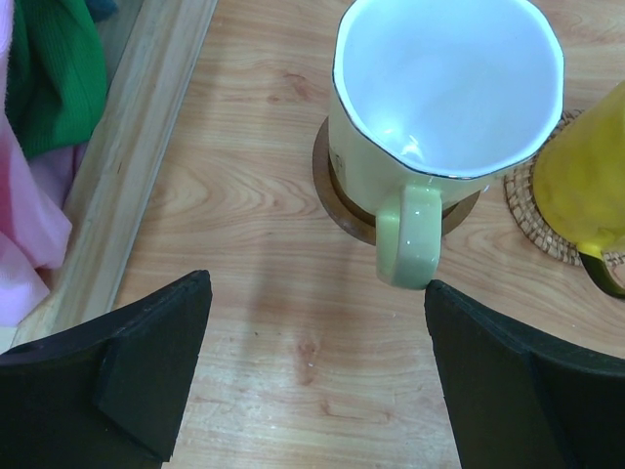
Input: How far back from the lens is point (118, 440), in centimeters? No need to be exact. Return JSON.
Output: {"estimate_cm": 8}
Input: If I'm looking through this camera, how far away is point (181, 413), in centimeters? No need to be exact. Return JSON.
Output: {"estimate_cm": 12}
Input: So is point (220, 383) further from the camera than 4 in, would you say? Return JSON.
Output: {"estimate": true}
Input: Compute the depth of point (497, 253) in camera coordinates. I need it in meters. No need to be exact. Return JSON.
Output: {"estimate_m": 0.24}
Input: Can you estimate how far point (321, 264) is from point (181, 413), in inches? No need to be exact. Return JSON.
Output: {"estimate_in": 5}
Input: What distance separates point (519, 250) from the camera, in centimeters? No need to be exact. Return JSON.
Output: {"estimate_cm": 24}
